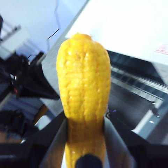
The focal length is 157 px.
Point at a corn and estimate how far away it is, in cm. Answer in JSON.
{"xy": [83, 87], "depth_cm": 10.3}
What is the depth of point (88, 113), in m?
0.108
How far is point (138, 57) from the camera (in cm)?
28.1
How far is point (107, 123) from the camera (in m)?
0.112
